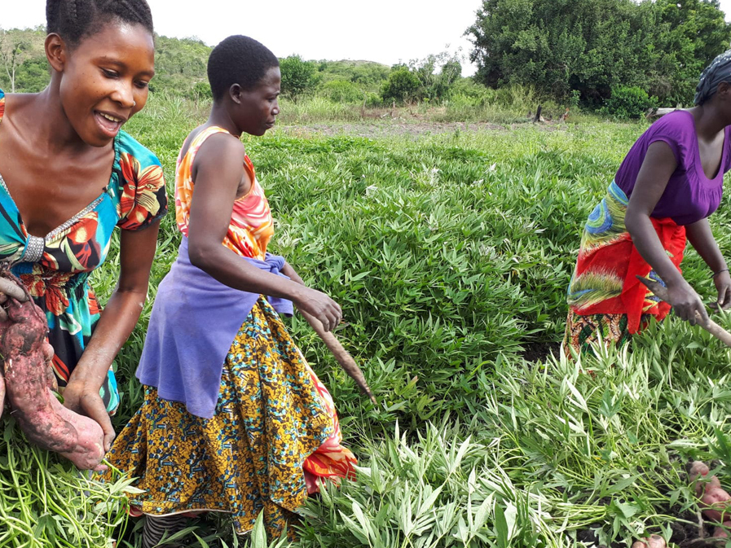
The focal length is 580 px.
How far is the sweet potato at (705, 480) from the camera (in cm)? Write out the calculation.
Edges: (692, 462), (708, 489)
Actual span ≈ 8.8 cm
Apparent span = √((708 − 692)² + (489 − 462)²) = 31 px
Depth = focal length × actual span ÷ apparent span = 580 × 8.8 ÷ 31 = 164.6 cm
